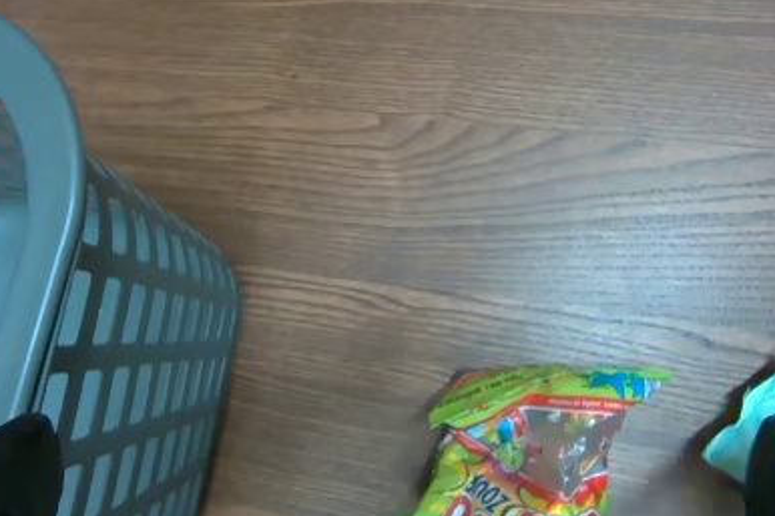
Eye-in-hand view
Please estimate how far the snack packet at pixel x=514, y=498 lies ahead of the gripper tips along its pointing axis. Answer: Roughly 8.0 inches.
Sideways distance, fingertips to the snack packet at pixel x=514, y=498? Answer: 2.8 inches to the right.
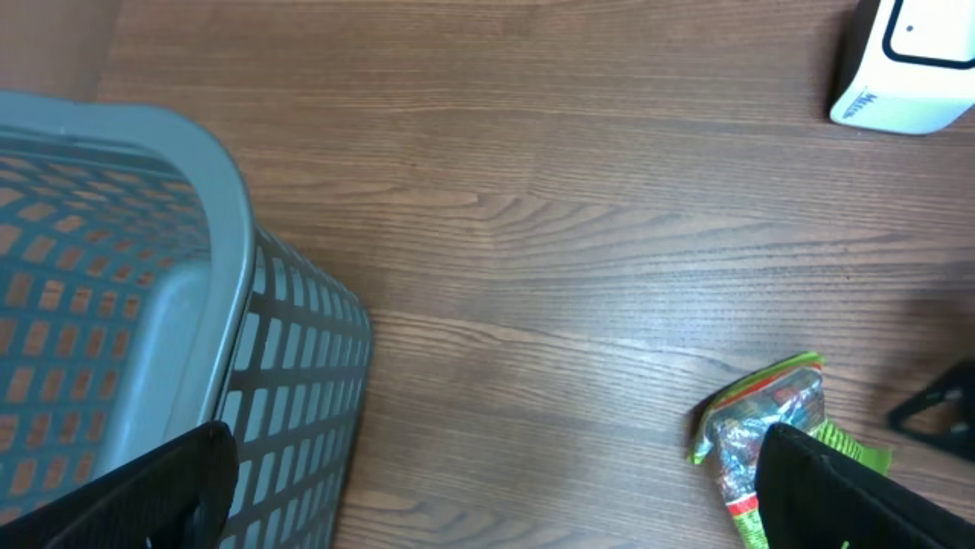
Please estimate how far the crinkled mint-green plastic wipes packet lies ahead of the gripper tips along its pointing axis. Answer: Roughly 9.2 inches.
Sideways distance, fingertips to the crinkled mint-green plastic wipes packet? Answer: 8.8 inches to the right.
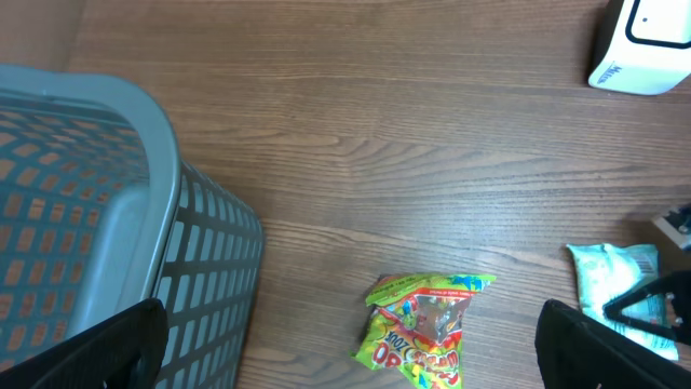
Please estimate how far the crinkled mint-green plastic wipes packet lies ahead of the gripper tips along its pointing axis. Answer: Roughly 9.3 inches.
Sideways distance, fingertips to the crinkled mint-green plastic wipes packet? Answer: 11.6 inches to the right.
